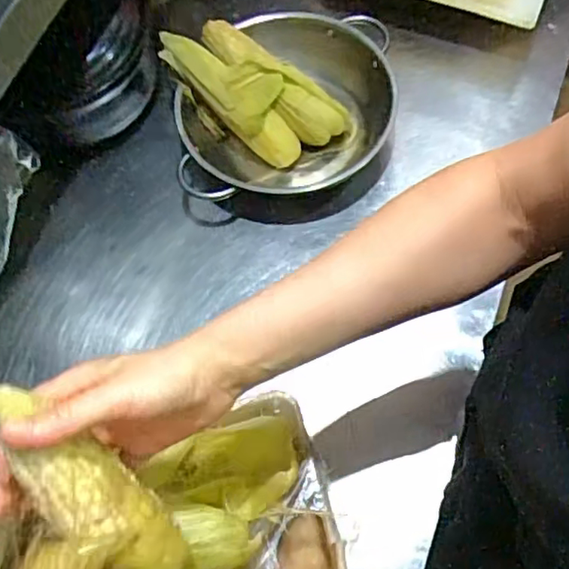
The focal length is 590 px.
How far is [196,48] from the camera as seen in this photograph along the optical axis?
762 mm

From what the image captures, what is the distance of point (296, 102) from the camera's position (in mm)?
763

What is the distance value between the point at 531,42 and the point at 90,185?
2.173 ft

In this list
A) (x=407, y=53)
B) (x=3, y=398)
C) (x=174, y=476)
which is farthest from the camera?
(x=407, y=53)

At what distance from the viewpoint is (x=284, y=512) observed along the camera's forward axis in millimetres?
512

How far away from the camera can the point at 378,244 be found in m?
0.367

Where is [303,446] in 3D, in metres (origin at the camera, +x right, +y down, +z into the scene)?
(0.020, 0.154, 0.545)

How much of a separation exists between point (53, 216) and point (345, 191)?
36.2 centimetres

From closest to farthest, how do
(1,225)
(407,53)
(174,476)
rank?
(174,476)
(1,225)
(407,53)

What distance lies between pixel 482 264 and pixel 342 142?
1.559ft

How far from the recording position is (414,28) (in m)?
0.891

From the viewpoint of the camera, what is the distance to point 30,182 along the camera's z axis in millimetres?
757

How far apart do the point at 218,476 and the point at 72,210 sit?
0.420 m

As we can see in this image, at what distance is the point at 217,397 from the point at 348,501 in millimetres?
288

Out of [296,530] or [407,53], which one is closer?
[296,530]

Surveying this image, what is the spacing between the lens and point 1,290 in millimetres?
765

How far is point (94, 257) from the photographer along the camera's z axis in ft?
2.661

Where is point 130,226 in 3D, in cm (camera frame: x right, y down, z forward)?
(-19.9, -7.3, 83.2)

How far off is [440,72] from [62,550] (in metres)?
0.761

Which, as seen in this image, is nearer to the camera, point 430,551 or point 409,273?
point 409,273

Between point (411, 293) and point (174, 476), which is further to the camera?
point (174, 476)

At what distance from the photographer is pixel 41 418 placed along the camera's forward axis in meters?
0.336

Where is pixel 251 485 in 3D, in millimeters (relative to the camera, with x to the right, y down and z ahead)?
(-28, 182, 522)
